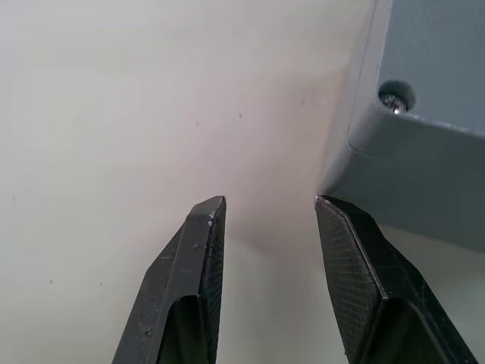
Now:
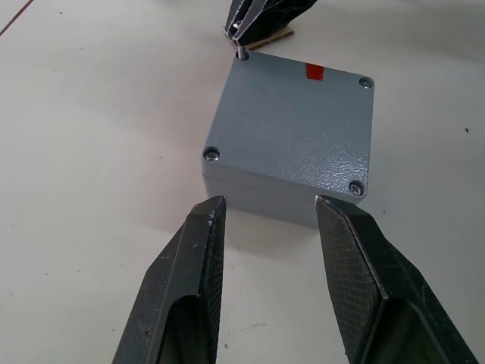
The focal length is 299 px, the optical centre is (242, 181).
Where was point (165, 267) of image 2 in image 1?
on the gripper
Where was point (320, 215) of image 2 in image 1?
on the gripper
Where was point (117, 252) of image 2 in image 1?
hidden
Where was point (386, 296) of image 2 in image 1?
on the gripper
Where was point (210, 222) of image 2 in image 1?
on the gripper
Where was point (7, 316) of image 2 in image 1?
out of view
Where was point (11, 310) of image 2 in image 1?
out of view
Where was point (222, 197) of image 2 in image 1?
on the gripper
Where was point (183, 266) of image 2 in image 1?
on the gripper
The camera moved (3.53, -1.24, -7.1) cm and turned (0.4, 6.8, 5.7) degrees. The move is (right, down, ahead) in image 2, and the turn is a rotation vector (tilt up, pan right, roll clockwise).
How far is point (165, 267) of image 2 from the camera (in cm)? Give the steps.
Match in image 1: it moves with the camera, so can't triangulate
Depth ≈ 6.5 cm
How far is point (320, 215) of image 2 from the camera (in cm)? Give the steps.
Match in image 1: it moves with the camera, so can't triangulate
Depth ≈ 9.7 cm
